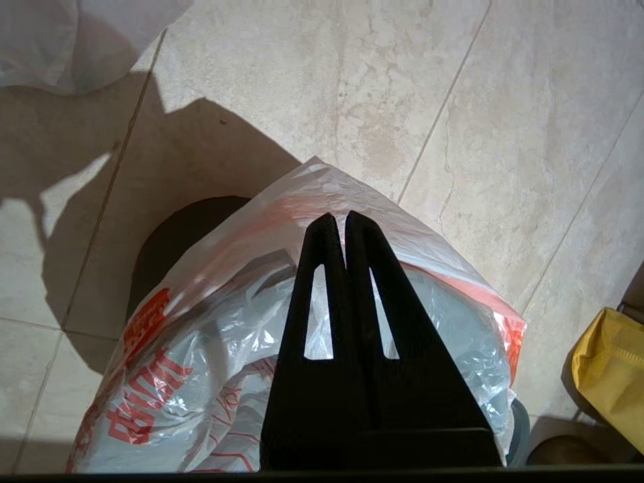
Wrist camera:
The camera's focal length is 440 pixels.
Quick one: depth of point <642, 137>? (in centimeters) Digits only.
65.5
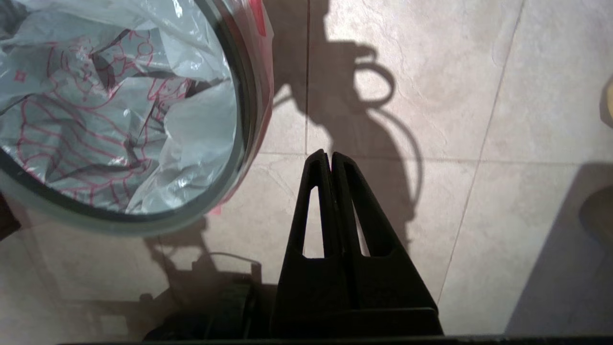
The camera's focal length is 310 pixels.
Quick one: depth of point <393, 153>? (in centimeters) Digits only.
53.3
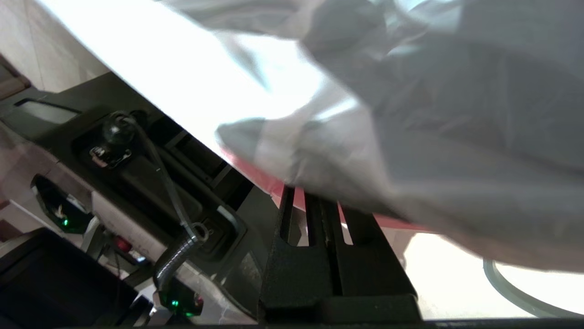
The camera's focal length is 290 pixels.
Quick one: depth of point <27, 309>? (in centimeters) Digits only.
30.4
